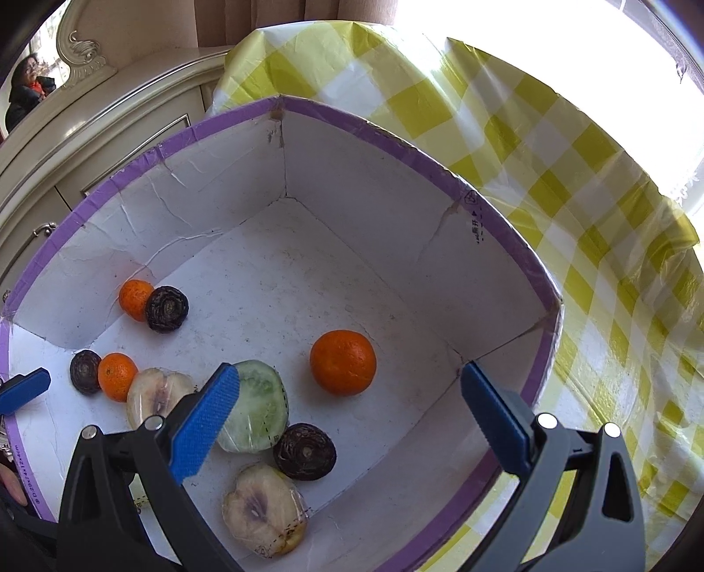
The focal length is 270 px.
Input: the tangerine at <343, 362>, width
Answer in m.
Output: 0.044 m
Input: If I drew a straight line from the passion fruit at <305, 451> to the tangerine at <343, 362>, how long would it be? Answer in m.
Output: 0.065 m
